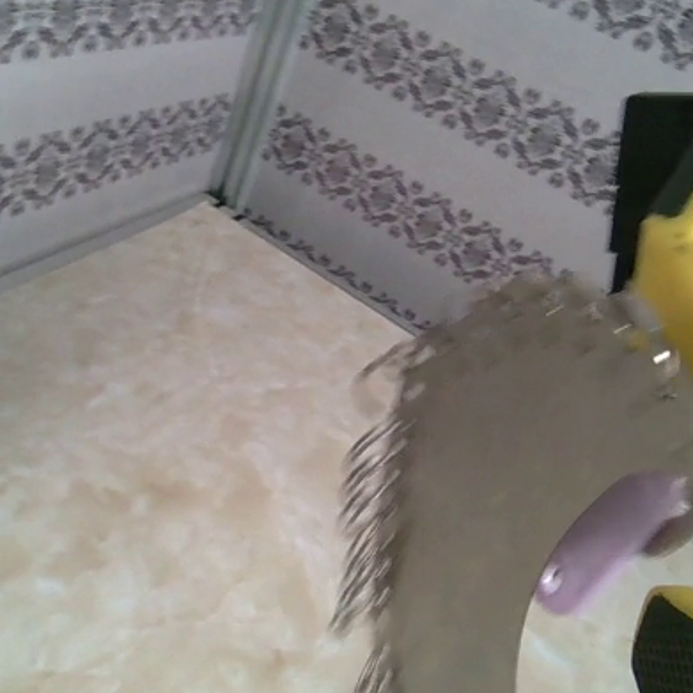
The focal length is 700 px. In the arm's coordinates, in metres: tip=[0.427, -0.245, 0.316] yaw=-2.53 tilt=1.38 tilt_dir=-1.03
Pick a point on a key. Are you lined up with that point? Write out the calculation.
Key: at (608, 545)
Where the gripper would land if lowered straight down: below the picture
Error right in the picture ≈ 0.073 m
Error up in the picture ≈ 0.037 m
Picture right, in the arm's axes = (cos(yaw), sin(yaw)) = (cos(-2.53), sin(-2.53)) = (-0.819, -0.574)
Picture up, in the arm's axes = (-sin(yaw), cos(yaw)) = (0.574, -0.819)
Move = error right × picture right + error up × picture up = 0.073 × (-0.819, -0.574) + 0.037 × (0.574, -0.819) = (-0.039, -0.072) m
New position = tip + move = (0.427, -0.245) + (-0.039, -0.072) = (0.388, -0.317) m
Length of the move = √((-0.039)² + (-0.072)²) = 0.082 m
Lined up (within 0.02 m)? 0.082 ≥ 0.02, so no
